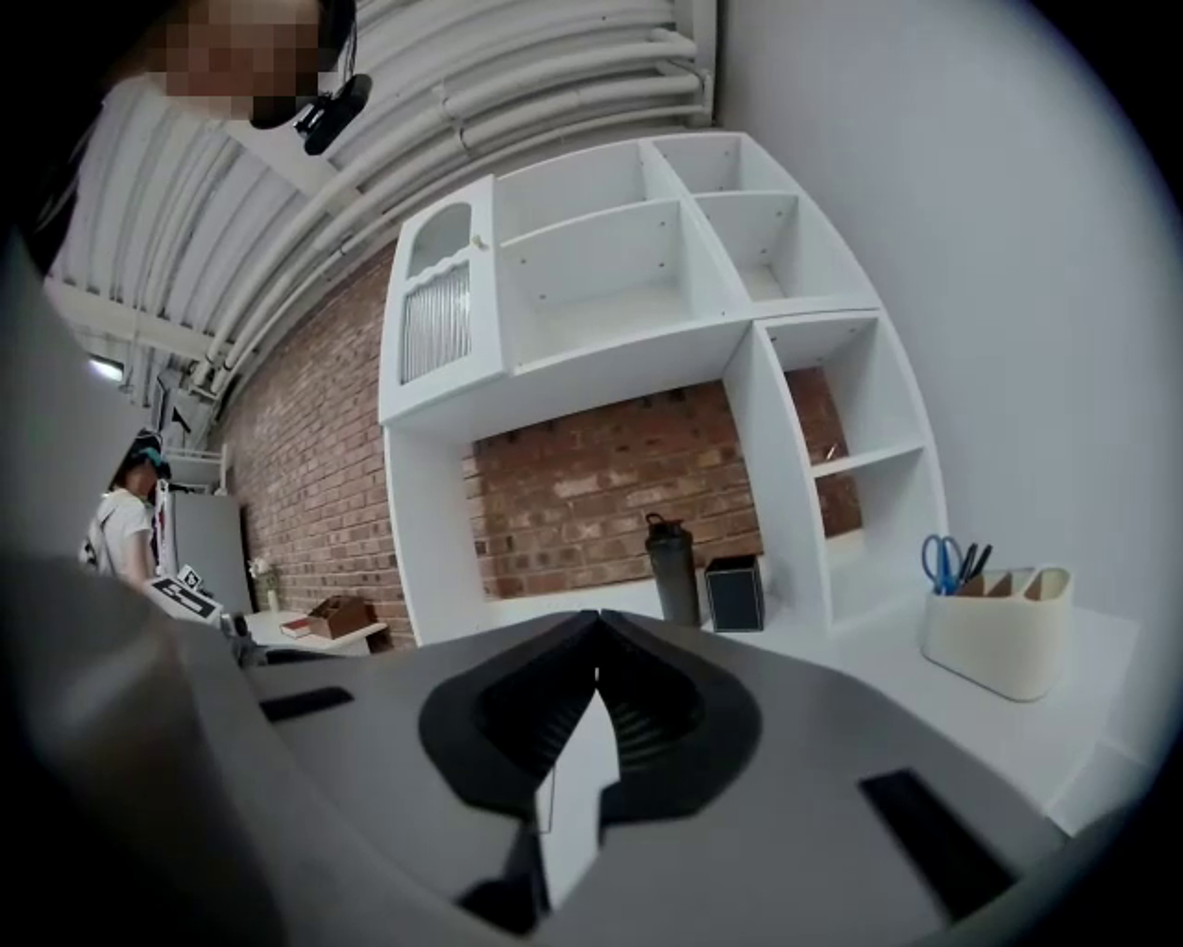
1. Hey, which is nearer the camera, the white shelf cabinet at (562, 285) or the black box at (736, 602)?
black box
